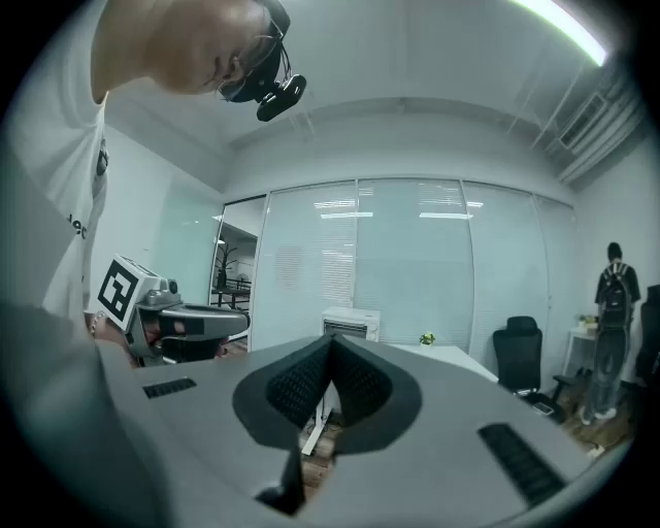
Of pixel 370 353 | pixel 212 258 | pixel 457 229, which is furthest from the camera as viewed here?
pixel 212 258

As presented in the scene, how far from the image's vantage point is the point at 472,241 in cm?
102.8

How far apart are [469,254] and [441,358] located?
2.754 feet

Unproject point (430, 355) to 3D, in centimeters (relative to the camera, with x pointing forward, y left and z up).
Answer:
(85.4, -66.7, -63.1)

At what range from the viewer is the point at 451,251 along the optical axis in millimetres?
1081

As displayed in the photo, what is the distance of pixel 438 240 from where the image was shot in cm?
112.0

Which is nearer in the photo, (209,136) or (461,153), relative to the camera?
(461,153)

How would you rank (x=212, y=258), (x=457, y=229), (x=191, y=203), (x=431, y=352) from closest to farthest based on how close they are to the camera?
1. (x=431, y=352)
2. (x=457, y=229)
3. (x=191, y=203)
4. (x=212, y=258)

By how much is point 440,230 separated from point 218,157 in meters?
2.947

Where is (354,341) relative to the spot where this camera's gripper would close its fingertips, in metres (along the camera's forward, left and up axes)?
(-0.009, -0.022, -0.001)

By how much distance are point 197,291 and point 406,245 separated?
2.352 meters

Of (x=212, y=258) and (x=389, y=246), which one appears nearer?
(x=389, y=246)

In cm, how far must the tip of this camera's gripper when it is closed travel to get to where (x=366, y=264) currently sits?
117.7

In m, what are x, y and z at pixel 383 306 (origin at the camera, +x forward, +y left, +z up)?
(1.162, -0.405, -0.354)

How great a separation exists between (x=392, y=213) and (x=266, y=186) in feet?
4.671

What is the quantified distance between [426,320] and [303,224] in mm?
1345

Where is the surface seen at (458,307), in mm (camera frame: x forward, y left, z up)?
(1001, -997, -364)

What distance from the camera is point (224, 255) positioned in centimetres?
192.1

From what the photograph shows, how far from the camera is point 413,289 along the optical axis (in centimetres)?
112.2

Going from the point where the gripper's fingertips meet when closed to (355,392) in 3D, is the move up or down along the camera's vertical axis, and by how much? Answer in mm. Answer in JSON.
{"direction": "down", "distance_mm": 24}

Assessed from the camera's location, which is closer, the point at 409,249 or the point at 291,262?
the point at 409,249

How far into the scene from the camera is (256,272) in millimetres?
1501

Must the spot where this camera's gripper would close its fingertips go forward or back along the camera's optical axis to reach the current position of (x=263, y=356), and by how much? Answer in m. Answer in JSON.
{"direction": "back", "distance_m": 0.036}

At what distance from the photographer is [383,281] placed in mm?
1193

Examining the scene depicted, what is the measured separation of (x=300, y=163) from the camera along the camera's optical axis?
1586mm

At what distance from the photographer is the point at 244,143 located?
191.6 centimetres

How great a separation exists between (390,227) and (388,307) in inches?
25.76
